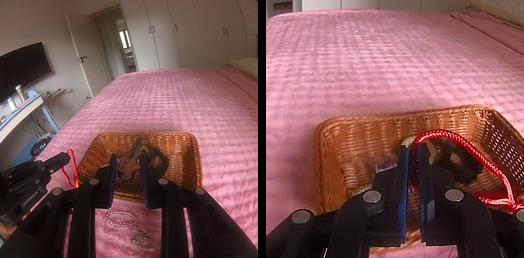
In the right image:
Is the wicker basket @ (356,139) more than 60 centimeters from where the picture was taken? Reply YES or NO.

NO

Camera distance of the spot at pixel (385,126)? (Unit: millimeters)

roughly 331 millimeters

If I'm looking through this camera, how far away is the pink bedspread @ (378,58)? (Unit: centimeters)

roughly 63.0 centimeters

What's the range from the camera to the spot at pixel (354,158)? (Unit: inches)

roughly 13.0 inches

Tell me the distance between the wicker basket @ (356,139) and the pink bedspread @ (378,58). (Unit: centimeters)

roughly 37.4 centimeters

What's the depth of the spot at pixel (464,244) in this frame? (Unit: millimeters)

roughly 61 millimeters

